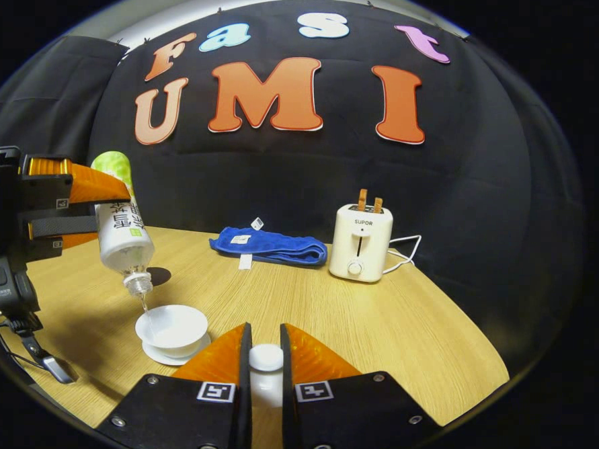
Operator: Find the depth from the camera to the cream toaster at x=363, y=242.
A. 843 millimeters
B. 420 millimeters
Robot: B
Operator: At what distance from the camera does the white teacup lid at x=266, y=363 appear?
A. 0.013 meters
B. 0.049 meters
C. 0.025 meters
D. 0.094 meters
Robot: D
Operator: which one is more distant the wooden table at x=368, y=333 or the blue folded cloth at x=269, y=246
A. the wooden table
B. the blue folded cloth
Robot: B
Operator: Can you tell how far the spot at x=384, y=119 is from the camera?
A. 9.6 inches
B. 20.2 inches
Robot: B
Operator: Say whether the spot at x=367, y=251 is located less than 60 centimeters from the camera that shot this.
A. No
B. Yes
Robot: B
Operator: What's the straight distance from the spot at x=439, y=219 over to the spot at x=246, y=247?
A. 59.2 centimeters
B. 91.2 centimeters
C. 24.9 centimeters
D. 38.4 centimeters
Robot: A
